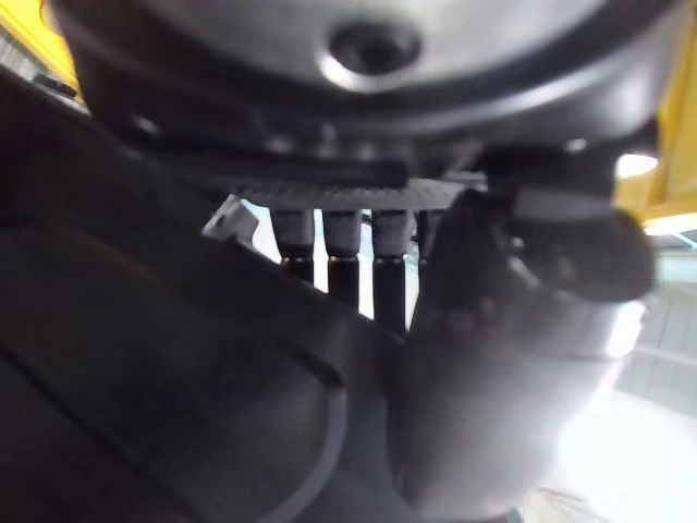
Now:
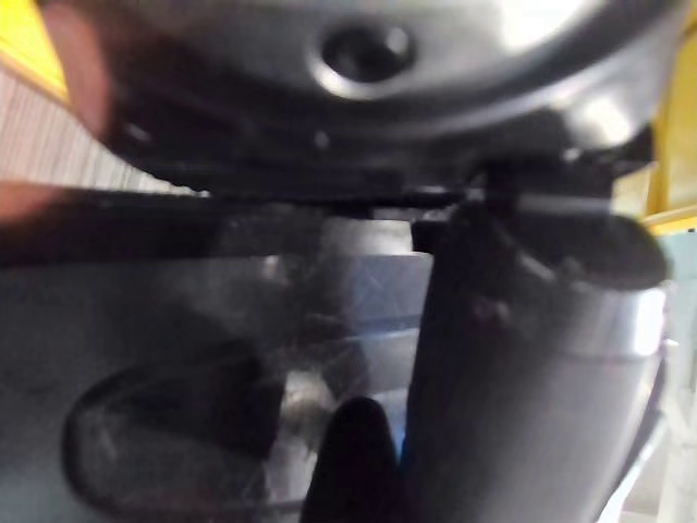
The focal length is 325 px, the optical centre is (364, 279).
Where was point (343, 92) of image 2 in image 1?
moved
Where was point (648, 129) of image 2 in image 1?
on the gripper
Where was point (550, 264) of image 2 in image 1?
on the gripper
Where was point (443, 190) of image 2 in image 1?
on the gripper
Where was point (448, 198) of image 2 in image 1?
on the gripper
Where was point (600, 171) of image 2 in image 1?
on the gripper
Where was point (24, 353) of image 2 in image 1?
out of view
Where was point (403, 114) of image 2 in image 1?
on the gripper
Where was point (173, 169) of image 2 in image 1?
on the gripper
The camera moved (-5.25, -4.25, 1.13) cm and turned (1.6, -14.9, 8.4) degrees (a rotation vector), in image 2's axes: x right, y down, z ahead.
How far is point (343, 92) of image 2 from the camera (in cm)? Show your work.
Same point in image 1: it moved, so can't triangulate
Depth by eye ≈ 4.1 cm
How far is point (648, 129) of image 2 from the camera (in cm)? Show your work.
Same point in image 1: it moves with the camera, so can't triangulate
Depth by eye ≈ 4.3 cm
